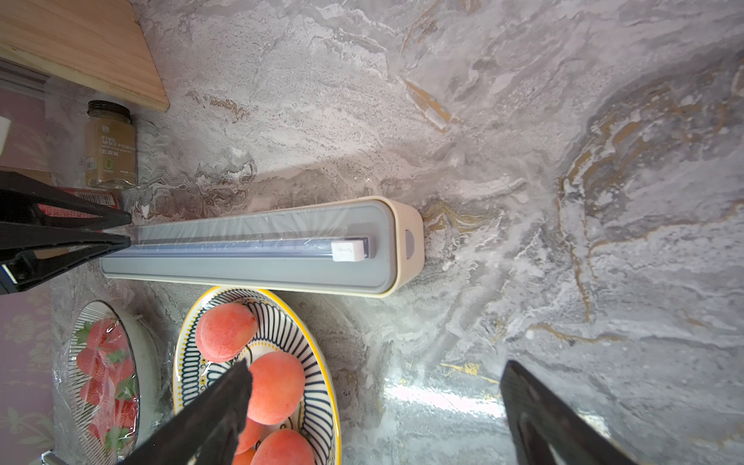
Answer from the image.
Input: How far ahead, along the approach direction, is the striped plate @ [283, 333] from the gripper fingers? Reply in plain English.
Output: Depth-wise, along the approach, the striped plate @ [283, 333] lies in front of the fingers by 11.3cm.
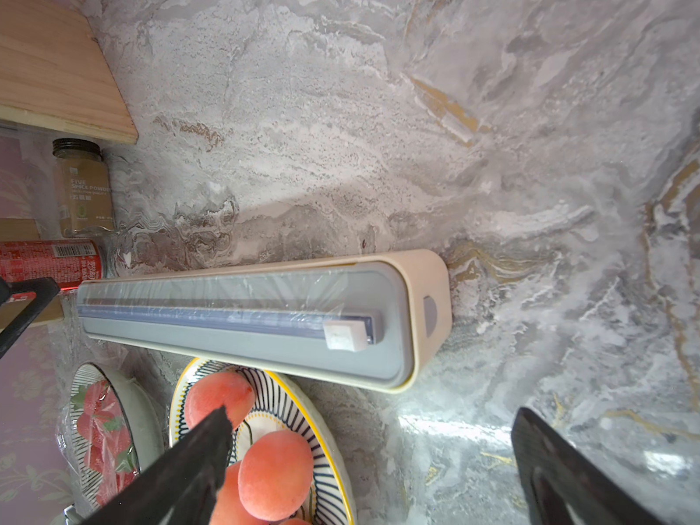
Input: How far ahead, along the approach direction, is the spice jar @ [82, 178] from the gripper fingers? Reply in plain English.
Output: Depth-wise, along the approach, the spice jar @ [82, 178] lies in front of the fingers by 28.8cm.
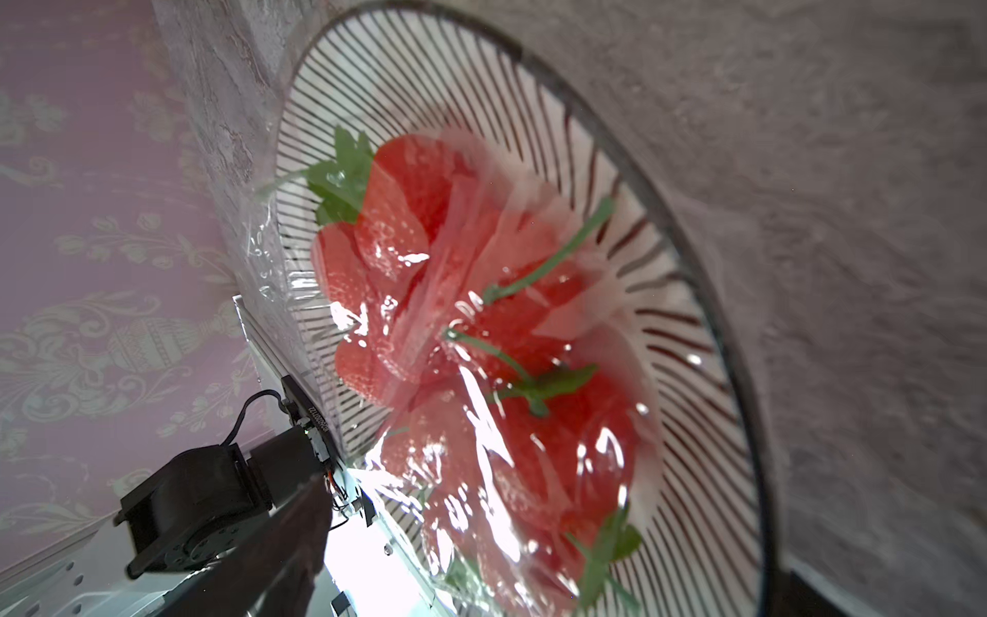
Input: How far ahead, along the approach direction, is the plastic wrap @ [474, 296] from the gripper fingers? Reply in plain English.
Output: Depth-wise, along the approach, the plastic wrap @ [474, 296] lies in front of the fingers by 1.9cm.
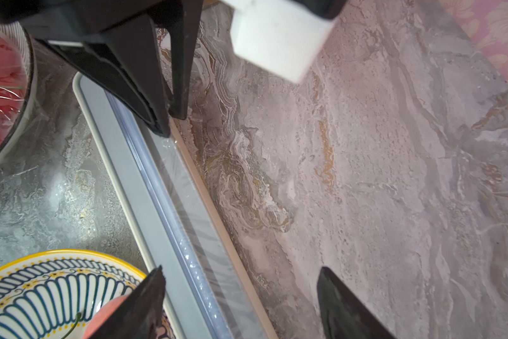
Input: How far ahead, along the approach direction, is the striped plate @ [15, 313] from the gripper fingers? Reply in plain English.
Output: Depth-wise, along the approach, the striped plate @ [15, 313] lies in front of the fingers by 3.8cm.
